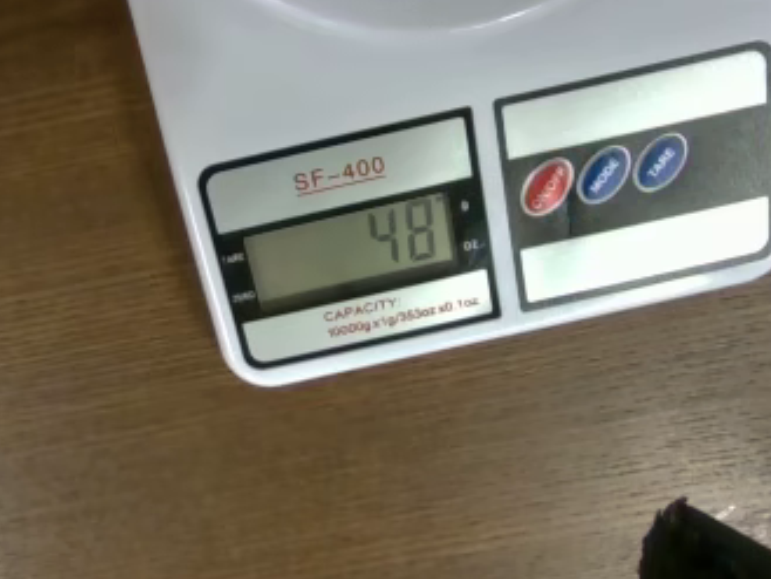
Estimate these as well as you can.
lateral correction for the scale display located at (380, 242): right
gripper advance to level with the scale display located at (380, 242): 106 mm
